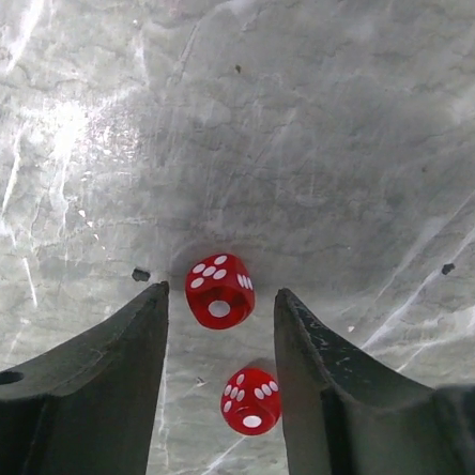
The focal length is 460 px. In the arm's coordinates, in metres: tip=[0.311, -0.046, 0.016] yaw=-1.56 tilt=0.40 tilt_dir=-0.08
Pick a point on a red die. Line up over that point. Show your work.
Red die: at (216, 285)
Going straight down, the gripper lands at: (220, 294)
Gap right in the picture ~ -0.001 m
Gap up in the picture ~ 0.006 m
Picture right, in the arm's axes = (cos(yaw), sin(yaw)) = (cos(-1.56), sin(-1.56)) = (0.011, -1.000)
Picture up, in the arm's axes = (-sin(yaw), cos(yaw)) = (1.000, 0.011)
Move = gap right * picture right + gap up * picture up = -0.001 * (0.011, -1.000) + 0.006 * (1.000, 0.011) = (0.006, 0.001) m
Goal = tip + move = (0.311, -0.046) + (0.006, 0.001) = (0.317, -0.045) m
Distance to move = sqrt(0.006**2 + 0.001**2) = 0.006 m
Already lined up (within 0.02 m)? 0.006 < 0.02, so yes
